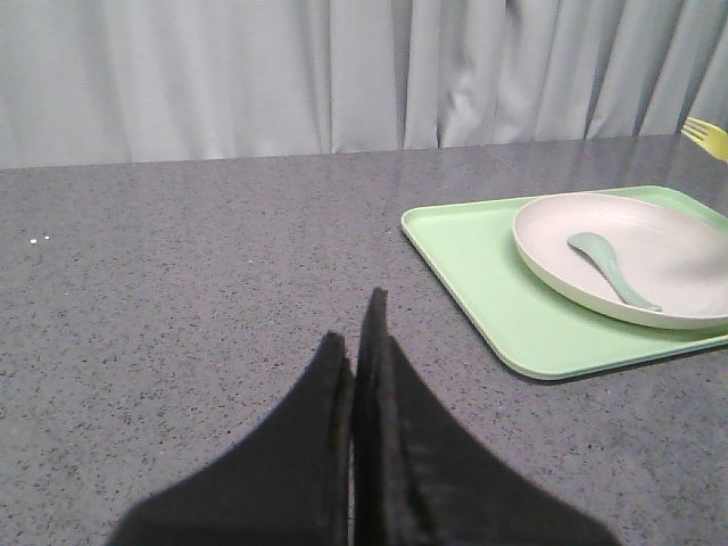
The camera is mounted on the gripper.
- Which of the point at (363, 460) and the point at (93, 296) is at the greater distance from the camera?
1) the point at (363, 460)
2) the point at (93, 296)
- 2
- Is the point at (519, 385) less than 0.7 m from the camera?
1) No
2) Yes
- 2
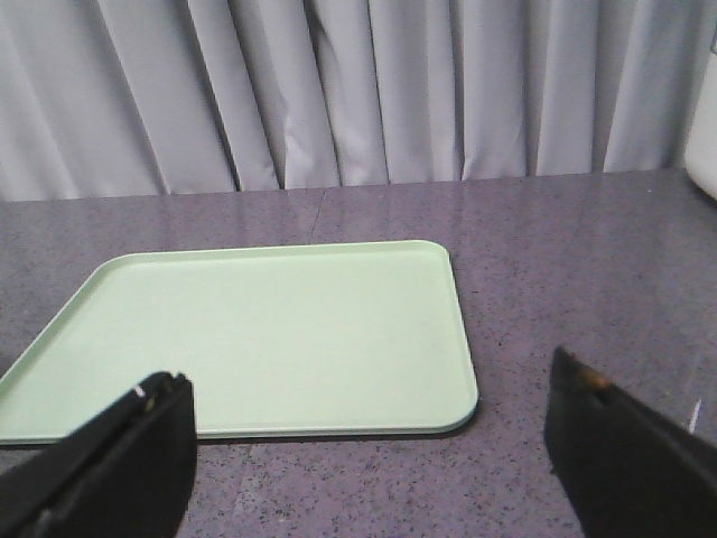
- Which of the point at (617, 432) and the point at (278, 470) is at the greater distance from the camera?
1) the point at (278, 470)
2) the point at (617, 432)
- 1
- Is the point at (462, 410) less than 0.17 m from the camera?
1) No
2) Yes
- 1
